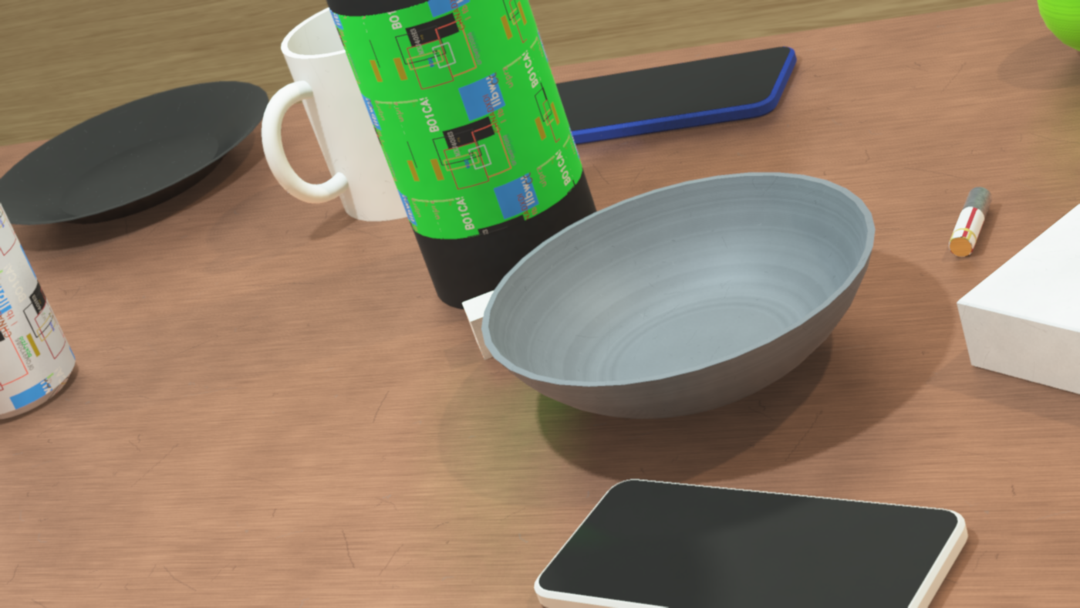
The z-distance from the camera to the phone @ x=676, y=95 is 107 centimetres.
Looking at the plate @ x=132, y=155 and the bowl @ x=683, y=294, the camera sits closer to the bowl.
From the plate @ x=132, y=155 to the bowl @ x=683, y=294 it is 53 centimetres.
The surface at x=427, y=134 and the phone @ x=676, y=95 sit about 22 centimetres from each other.
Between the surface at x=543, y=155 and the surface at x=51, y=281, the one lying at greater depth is the surface at x=51, y=281.
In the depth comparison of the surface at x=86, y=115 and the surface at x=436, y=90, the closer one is the surface at x=436, y=90.
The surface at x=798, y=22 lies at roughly 350 centimetres from the camera.
